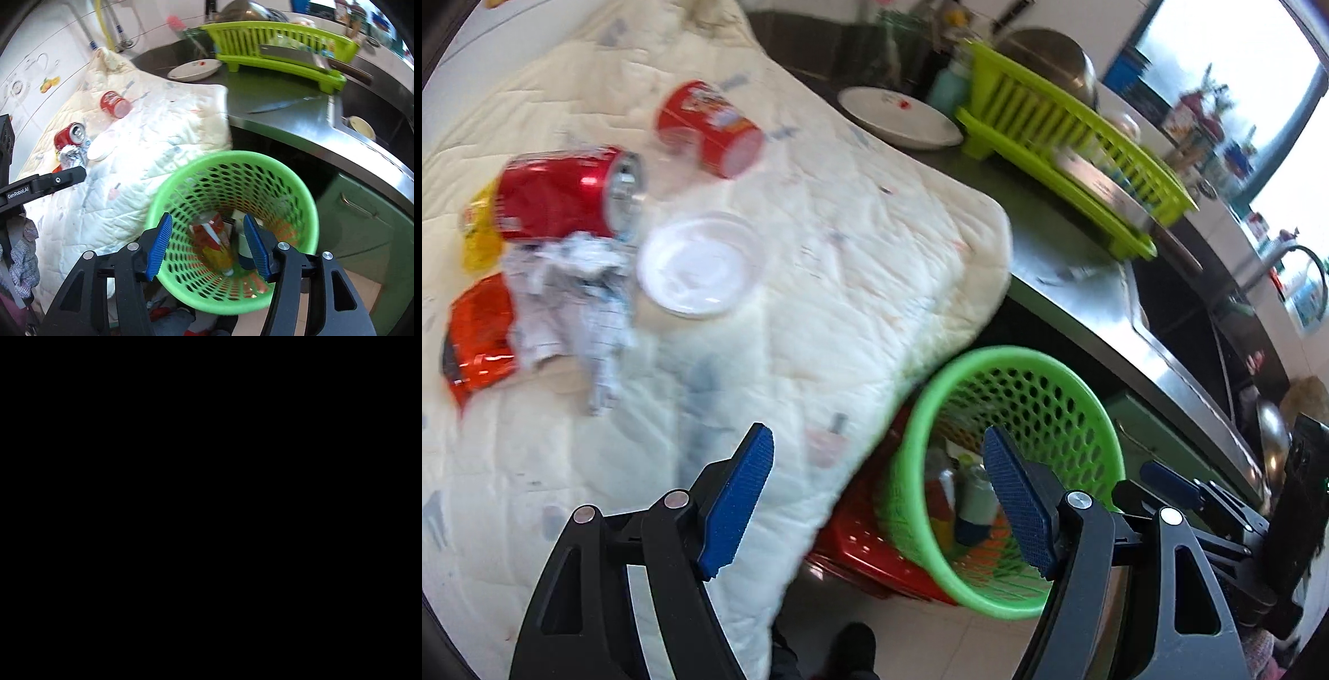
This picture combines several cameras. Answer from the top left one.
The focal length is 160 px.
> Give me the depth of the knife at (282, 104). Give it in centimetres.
About 29.2 centimetres.
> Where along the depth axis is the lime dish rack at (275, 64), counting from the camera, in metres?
About 0.309 metres.
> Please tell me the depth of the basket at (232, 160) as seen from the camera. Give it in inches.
About 11.5 inches.
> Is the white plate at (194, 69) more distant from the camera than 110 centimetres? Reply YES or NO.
NO.
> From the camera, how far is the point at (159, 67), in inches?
About 25.8 inches.
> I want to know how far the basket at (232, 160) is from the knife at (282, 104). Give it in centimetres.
About 17.0 centimetres.
